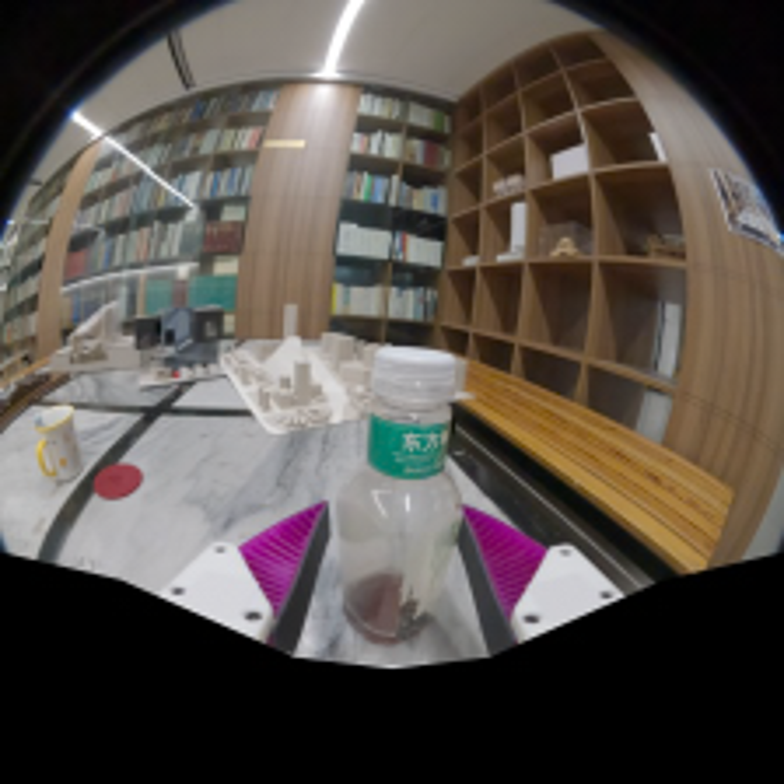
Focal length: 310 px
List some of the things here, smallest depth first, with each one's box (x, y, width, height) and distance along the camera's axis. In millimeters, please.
1. wooden shelf: [588, 368, 84, 76], 1503 mm
2. wooden shelf: [522, 262, 70, 92], 1717 mm
3. wooden shelf: [518, 346, 63, 53], 2047 mm
4. wooden shelf: [472, 266, 50, 74], 2163 mm
5. wooden shelf: [469, 332, 45, 39], 2301 mm

